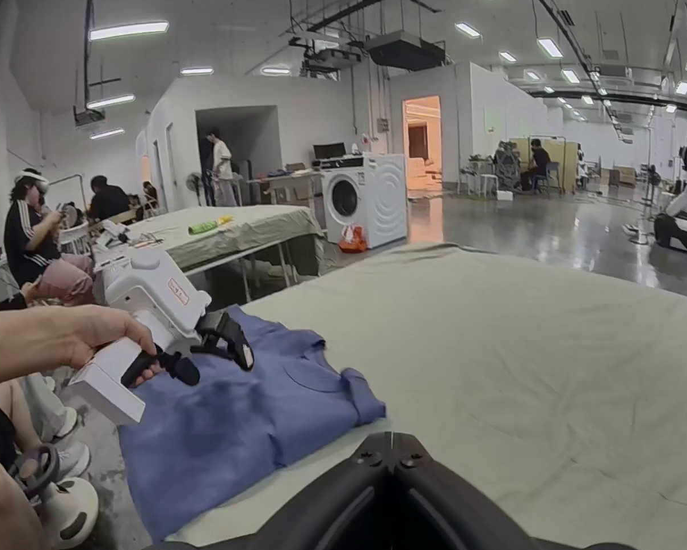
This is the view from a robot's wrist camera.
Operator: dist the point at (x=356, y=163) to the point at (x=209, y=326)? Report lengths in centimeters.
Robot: ~252.5 centimeters
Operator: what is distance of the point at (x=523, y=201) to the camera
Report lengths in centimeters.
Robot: ~532.0 centimeters
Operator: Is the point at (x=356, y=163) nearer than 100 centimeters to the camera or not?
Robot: no
